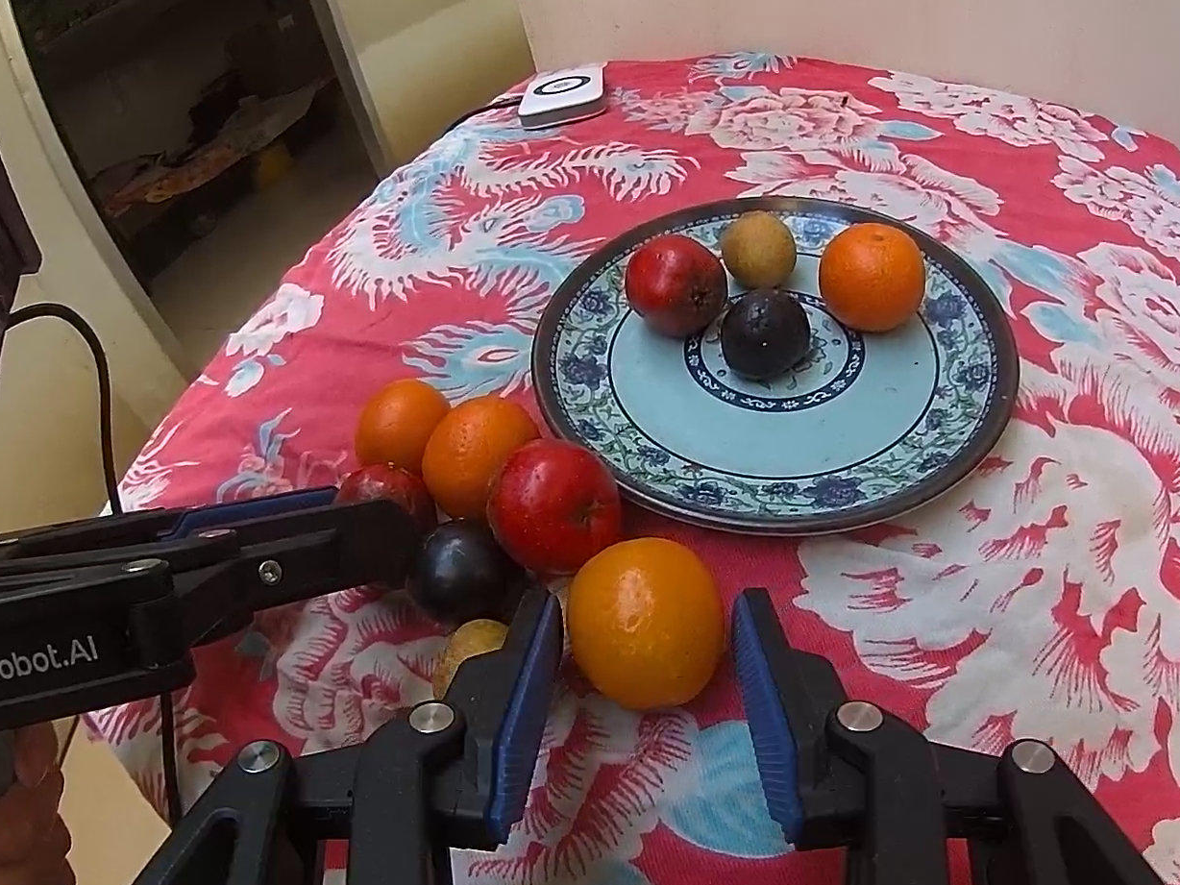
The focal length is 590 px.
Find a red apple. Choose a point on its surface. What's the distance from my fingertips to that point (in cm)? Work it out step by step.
Where the fingertips would meet: at (656, 617), depth ≈ 12.9 cm
Red apple: at (676, 284), depth ≈ 17.2 cm
Ahead = object depth - fingertip depth = 17.2 - 12.9 = 4.3 cm
Right of the fingertips ≈ 0.6 cm
Down from the fingertips ≈ -8.7 cm
Total distance = √(ahead² + right² + down²) = √(4.3² + 0.6² + (-8.7)²) = 9.7 cm
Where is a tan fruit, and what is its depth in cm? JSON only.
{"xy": [757, 249], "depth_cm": 18.5}
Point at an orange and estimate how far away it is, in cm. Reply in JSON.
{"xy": [647, 635], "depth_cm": 10.7}
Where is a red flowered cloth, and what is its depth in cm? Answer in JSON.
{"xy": [1082, 577], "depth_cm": 11.9}
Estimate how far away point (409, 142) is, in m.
1.343
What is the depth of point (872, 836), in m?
0.056
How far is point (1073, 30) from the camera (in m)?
0.261
